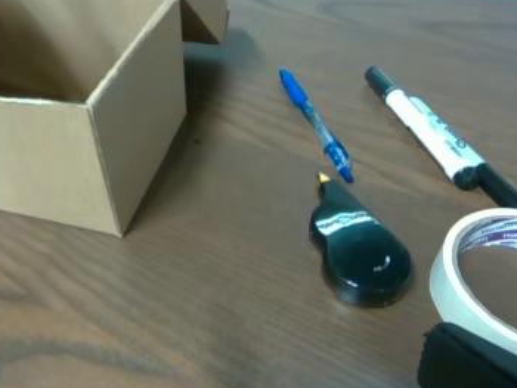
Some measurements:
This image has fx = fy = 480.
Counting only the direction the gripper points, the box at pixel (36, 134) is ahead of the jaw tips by 17 cm.
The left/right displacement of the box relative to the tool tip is 8 cm left.
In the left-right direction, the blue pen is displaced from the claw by 10 cm right.
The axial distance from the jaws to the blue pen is 24 cm.
